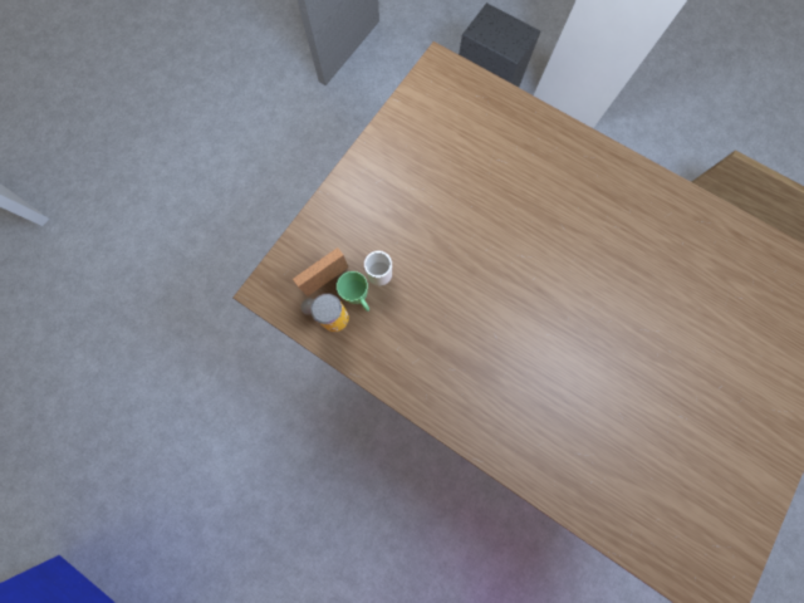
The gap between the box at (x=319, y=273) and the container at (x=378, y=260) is 4.9 centimeters.
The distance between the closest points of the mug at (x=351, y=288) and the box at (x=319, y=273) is 2.8 centimeters.
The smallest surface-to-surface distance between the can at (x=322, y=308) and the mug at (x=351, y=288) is 1.2 centimeters.
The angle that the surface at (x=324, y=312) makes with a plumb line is 90 degrees.
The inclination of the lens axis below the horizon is 77 degrees.
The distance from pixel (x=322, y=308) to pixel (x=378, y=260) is 20.8 centimeters.
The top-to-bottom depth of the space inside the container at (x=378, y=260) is 7.1 centimeters.
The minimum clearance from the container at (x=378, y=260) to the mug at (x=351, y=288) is 1.1 centimeters.
